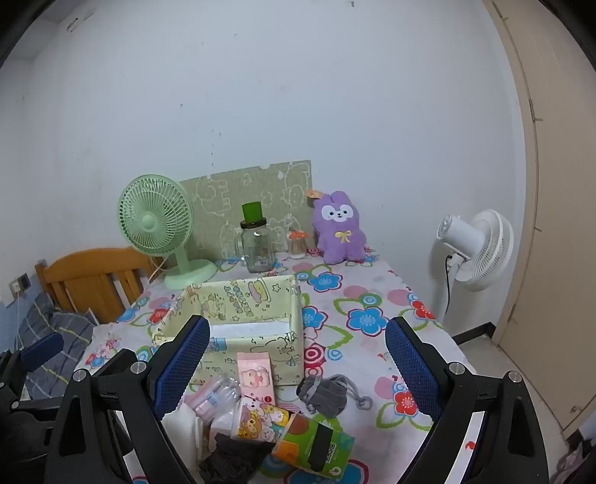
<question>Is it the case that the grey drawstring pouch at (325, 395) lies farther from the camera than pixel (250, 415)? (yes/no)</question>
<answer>Yes</answer>
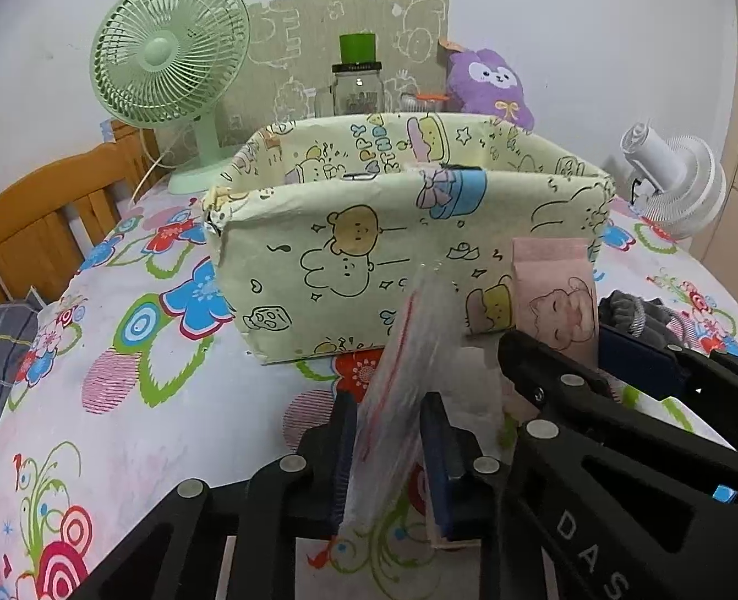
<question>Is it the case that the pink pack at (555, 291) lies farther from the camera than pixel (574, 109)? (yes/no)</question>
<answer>No</answer>
